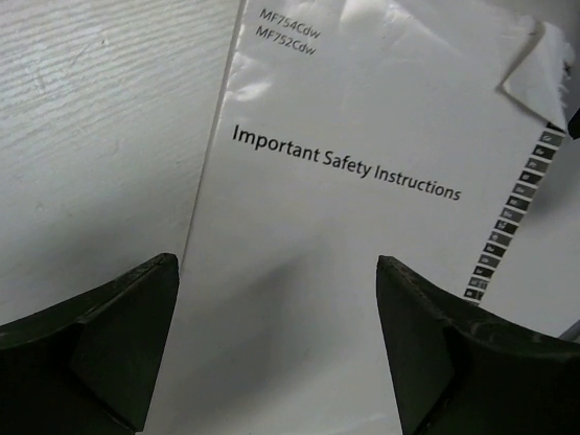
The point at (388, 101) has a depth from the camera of 21.7 centimetres.
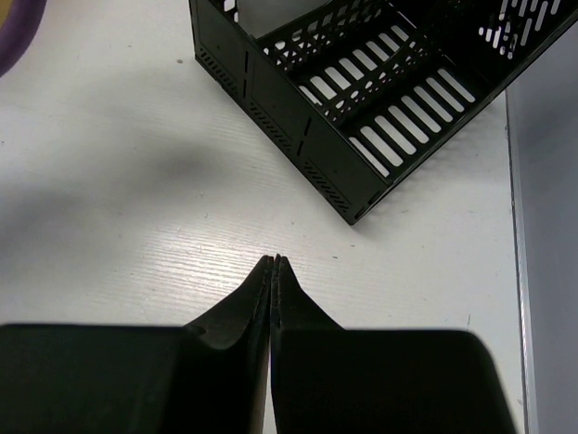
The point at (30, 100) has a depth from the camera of 35.6 centimetres.
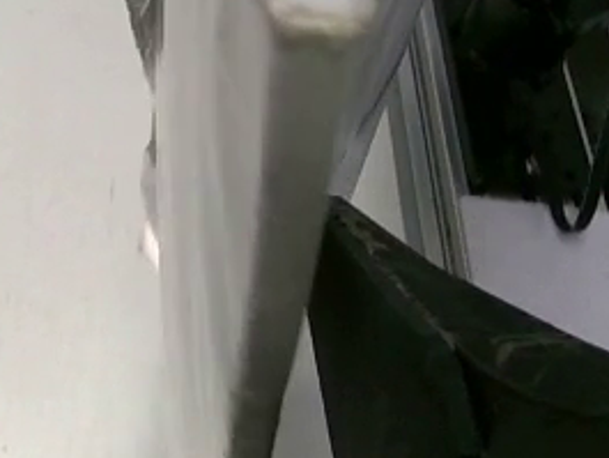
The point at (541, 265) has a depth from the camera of 51.0 centimetres.
